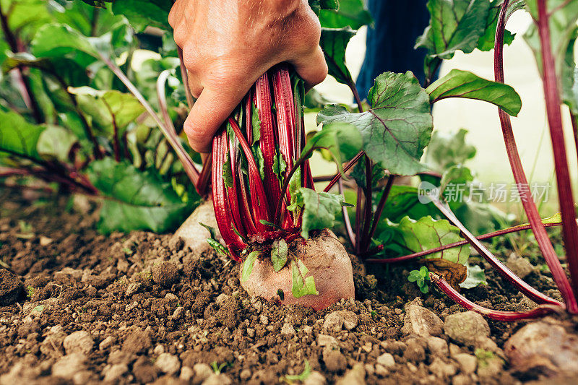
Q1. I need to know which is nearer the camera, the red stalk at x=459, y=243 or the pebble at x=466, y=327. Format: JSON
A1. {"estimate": "pebble"}

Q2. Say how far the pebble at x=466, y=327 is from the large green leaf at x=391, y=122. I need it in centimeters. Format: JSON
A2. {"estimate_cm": 15.3}

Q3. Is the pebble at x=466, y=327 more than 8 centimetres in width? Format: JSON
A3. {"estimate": false}

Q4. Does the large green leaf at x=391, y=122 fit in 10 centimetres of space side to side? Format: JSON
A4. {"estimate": true}

